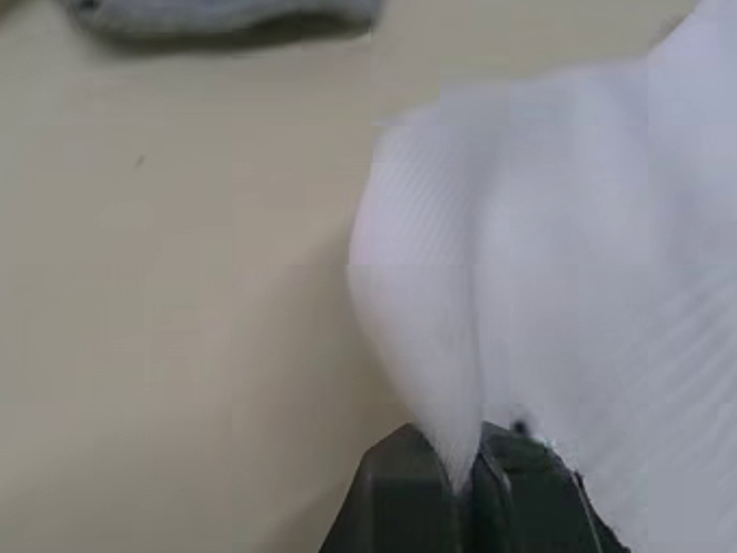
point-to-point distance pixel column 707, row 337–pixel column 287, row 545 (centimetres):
7
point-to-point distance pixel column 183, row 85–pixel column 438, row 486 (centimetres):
12
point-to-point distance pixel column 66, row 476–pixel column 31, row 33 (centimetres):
10
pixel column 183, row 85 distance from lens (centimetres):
17
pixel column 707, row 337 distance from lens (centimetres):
12
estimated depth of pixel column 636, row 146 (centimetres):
14
